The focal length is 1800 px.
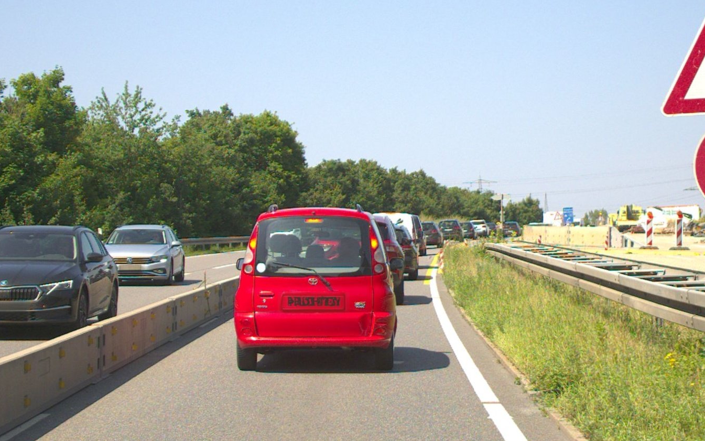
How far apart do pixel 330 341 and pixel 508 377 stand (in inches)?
70.1

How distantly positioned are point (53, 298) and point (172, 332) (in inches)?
129

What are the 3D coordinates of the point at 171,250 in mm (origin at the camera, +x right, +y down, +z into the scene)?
(-4438, 739, 44009)

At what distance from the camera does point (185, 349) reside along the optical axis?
21075 millimetres

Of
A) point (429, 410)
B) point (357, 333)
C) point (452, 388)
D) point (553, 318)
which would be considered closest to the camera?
point (429, 410)

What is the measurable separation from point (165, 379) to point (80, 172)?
53952mm

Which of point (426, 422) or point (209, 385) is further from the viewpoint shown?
point (209, 385)

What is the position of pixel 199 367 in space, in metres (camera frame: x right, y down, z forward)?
(-1.60, 1.52, 18.79)

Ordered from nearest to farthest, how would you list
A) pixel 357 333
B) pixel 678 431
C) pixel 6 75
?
1. pixel 678 431
2. pixel 357 333
3. pixel 6 75

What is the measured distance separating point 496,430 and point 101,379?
460cm

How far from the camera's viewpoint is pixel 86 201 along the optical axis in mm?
70667

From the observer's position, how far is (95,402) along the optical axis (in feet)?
49.9

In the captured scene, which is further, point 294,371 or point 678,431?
point 294,371

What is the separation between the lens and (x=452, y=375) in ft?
58.3

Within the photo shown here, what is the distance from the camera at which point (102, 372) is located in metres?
16.2

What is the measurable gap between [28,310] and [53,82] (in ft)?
179

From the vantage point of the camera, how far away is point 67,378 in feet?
48.2

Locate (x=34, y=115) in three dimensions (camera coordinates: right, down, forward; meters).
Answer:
(-13.47, -4.41, 76.37)

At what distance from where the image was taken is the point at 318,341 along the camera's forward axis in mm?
17690

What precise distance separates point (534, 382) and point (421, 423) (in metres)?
3.27

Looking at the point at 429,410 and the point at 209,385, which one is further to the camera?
the point at 209,385

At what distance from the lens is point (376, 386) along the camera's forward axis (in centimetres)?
1677

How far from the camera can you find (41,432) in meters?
13.1
